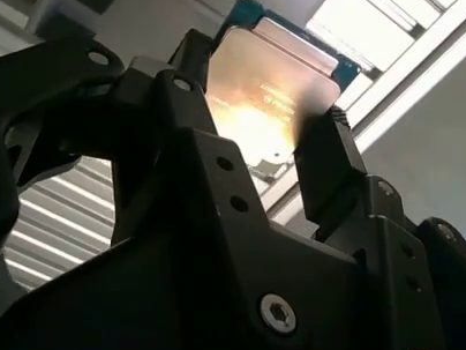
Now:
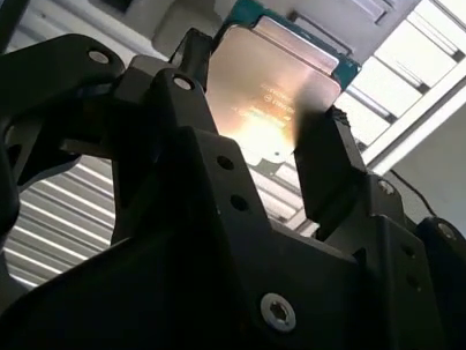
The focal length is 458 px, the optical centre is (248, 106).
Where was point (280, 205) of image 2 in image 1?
hidden
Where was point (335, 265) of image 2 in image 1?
on the gripper
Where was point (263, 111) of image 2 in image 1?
moved
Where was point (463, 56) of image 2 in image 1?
[422, 30]
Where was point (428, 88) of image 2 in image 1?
[381, 72]
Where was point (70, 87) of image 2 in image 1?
on the gripper
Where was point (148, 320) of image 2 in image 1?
on the gripper
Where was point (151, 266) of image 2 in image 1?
on the gripper
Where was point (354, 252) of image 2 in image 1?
on the gripper
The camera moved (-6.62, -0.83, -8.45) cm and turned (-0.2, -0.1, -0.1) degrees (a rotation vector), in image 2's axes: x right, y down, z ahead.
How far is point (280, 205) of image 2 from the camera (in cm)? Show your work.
Match in image 1: hidden, so can't triangulate
Depth by eye ≈ 47.5 cm
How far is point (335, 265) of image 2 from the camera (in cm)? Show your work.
Match in image 1: it moves with the camera, so can't triangulate
Depth by eye ≈ 8.6 cm
